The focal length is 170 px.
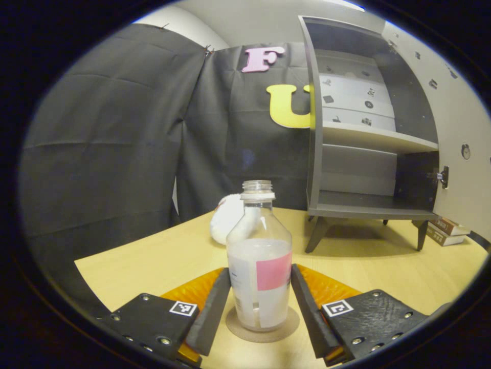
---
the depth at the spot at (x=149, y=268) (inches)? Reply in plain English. Relative to the camera, the spot at (x=149, y=268) sits at a depth of 10.7 inches.
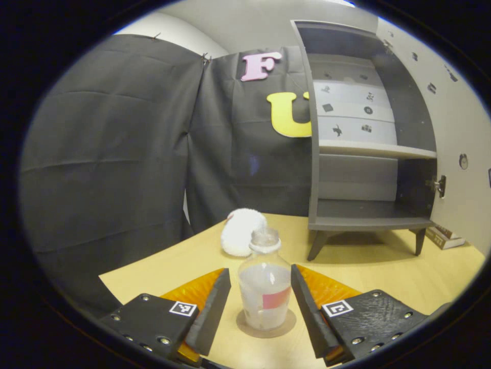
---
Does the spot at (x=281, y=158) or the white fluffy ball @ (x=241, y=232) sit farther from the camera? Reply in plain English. Out of the spot at (x=281, y=158) and the white fluffy ball @ (x=241, y=232), the one further from the camera is the spot at (x=281, y=158).
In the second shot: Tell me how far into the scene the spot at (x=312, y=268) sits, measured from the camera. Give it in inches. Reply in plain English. Measured from the camera, the spot at (x=312, y=268) is 14.3 inches away.
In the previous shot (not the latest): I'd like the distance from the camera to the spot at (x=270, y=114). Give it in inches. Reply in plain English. The scene depth at the spot at (x=270, y=114) is 31.5 inches.
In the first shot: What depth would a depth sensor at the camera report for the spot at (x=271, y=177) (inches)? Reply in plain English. Measured from the camera, the spot at (x=271, y=177) is 32.9 inches away.
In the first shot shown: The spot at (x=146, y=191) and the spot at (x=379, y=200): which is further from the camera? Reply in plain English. Depth comparison of the spot at (x=146, y=191) and the spot at (x=379, y=200): the farther is the spot at (x=146, y=191).
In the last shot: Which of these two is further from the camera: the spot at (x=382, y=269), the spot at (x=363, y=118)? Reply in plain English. Of the spot at (x=382, y=269) and the spot at (x=363, y=118), the one with the larger depth is the spot at (x=363, y=118).
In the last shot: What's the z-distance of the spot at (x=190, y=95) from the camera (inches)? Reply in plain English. In camera coordinates, the spot at (x=190, y=95) has a depth of 39.1 inches.
